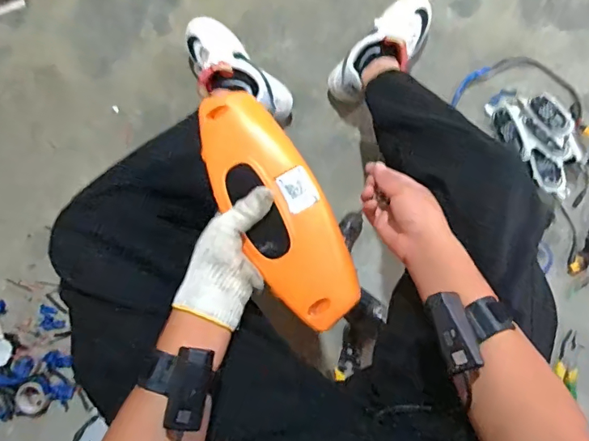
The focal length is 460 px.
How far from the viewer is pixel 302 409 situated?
48.9 cm

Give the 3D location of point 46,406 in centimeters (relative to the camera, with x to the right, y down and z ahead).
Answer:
(-43.4, 32.6, 87.0)

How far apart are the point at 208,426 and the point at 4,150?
80.2cm

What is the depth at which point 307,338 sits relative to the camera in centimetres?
87.2

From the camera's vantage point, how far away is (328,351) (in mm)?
857

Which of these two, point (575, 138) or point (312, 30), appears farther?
point (312, 30)

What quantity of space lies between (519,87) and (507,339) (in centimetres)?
69.8

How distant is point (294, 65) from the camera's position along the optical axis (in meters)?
0.969

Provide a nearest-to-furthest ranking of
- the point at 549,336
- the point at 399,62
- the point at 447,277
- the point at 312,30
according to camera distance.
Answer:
the point at 447,277, the point at 549,336, the point at 399,62, the point at 312,30

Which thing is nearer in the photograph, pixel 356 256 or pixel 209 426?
pixel 209 426

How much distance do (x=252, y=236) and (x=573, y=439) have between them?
0.353m

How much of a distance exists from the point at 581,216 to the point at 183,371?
815 millimetres

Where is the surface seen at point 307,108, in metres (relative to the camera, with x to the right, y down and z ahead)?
(0.030, -0.236, 0.949)

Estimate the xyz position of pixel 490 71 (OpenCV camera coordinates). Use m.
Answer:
(0.420, -0.318, 0.931)

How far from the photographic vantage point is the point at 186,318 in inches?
19.24

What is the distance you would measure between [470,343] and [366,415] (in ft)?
0.487

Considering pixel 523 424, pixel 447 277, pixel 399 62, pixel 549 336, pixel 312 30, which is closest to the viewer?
pixel 523 424

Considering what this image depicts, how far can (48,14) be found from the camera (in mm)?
1021

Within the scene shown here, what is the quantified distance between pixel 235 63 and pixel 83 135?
1.232 ft

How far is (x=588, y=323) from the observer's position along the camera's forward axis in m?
0.827

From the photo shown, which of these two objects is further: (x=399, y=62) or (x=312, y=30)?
(x=312, y=30)

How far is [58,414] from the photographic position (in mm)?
869

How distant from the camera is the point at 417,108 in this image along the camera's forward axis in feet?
2.192
